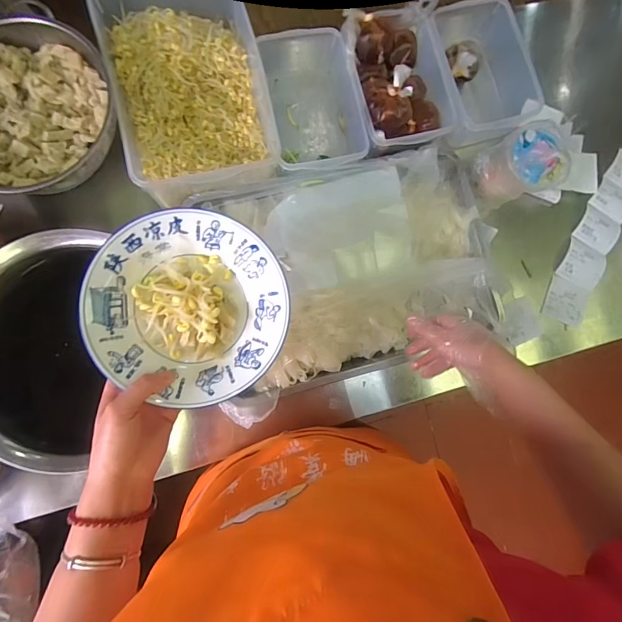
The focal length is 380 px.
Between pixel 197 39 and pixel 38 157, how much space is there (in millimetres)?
293

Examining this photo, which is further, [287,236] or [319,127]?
[319,127]

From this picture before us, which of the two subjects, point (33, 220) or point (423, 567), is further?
point (33, 220)

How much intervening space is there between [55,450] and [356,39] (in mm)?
731

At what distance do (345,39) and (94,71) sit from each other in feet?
1.241

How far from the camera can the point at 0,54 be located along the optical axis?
1.716 ft

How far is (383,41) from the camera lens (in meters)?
0.609

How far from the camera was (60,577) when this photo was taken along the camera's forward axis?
32.5 cm

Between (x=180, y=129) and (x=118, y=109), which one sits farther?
(x=180, y=129)

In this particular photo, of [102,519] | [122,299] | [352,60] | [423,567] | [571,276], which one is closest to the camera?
[423,567]

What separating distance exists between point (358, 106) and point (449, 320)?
0.372 metres

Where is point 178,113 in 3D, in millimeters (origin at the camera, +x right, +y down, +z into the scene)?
(-210, -313, 601)

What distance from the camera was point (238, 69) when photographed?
60.5 centimetres

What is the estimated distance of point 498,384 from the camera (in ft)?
1.412

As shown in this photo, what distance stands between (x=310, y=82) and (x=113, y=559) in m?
0.727

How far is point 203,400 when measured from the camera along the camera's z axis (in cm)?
38.7

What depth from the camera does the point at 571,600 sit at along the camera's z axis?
0.199m

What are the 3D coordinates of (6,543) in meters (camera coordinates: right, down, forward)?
(-0.451, 0.345, 0.560)

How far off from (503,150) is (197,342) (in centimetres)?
55.2

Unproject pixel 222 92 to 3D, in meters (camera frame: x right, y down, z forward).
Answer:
(-0.146, -0.360, 0.624)

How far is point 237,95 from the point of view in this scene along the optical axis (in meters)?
0.626

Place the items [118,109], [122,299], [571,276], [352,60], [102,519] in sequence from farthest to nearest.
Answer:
[571,276] > [352,60] > [118,109] > [122,299] > [102,519]

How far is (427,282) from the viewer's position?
23.77 inches
